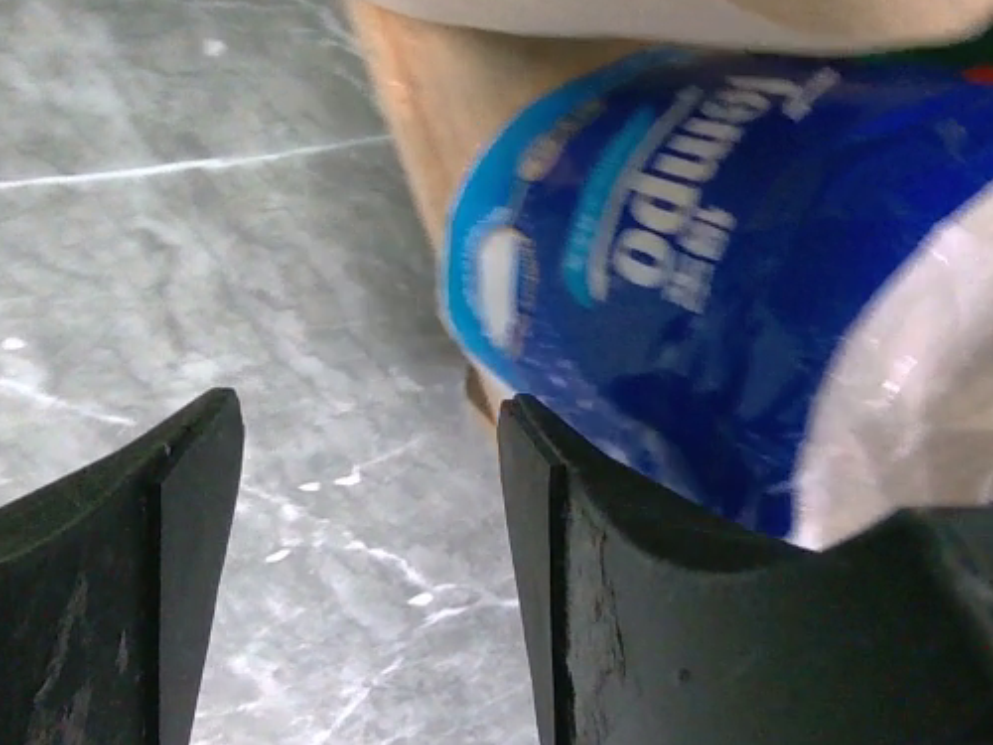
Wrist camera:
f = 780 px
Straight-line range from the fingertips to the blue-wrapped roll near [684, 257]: 60 mm.
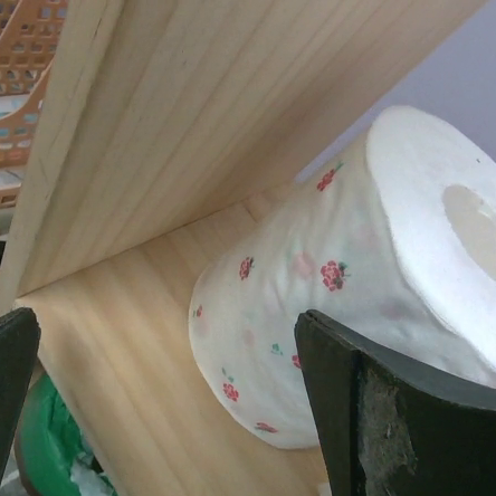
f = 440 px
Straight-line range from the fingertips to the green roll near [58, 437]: 148 mm.
